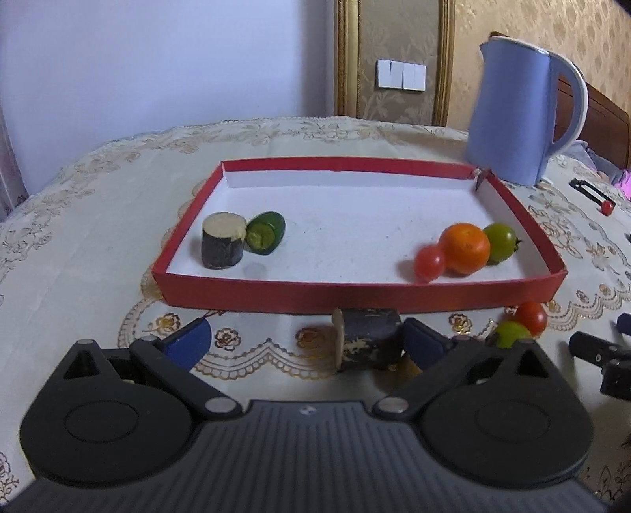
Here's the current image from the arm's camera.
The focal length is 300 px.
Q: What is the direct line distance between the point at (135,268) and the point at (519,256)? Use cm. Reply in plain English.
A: A string stretched from the point at (135,268) to the point at (519,256) would measure 35.5 cm.
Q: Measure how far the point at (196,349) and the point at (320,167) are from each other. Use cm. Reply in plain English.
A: Measured point to point, the point at (196,349) and the point at (320,167) are 24.8 cm apart.
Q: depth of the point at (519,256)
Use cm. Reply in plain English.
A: The point at (519,256) lies at roughly 22.9 cm from the camera.
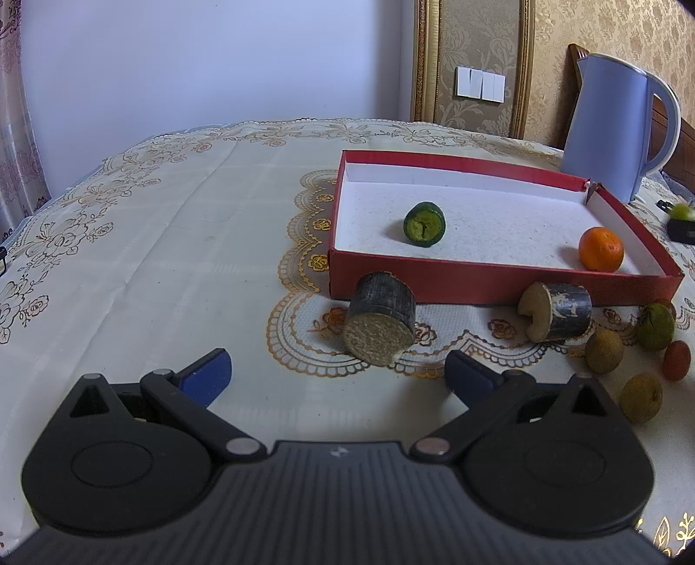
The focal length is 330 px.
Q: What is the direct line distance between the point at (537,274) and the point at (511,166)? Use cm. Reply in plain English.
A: A string stretched from the point at (537,274) to the point at (511,166) would measure 20.3 cm.
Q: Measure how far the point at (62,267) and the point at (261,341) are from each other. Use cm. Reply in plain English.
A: Measured point to point, the point at (62,267) and the point at (261,341) are 21.9 cm apart.
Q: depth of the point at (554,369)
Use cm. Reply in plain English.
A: The point at (554,369) lies at roughly 14.6 cm from the camera.
